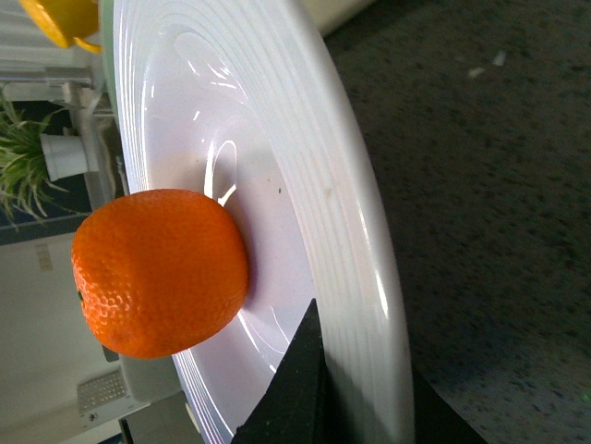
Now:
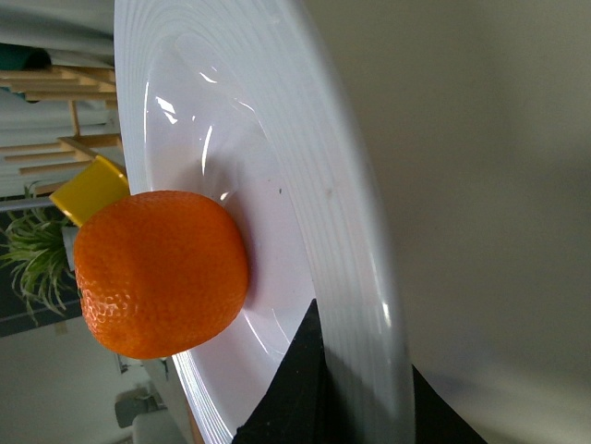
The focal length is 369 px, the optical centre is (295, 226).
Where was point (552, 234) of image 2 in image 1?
out of view
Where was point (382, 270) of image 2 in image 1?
moved
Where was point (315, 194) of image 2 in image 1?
moved
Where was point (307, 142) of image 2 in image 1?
moved
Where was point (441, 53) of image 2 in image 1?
out of view
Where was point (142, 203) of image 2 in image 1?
moved
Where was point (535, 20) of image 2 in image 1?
out of view
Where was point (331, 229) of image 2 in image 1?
moved
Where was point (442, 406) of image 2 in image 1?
on the gripper
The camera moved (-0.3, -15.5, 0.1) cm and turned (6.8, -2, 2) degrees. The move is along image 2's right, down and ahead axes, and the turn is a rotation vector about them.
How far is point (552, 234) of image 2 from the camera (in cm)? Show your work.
In image 1: out of view, so can't triangulate
Depth by eye ≈ 7.8 cm
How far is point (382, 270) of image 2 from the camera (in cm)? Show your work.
In image 1: it moved, so can't triangulate
Depth by eye ≈ 5.5 cm
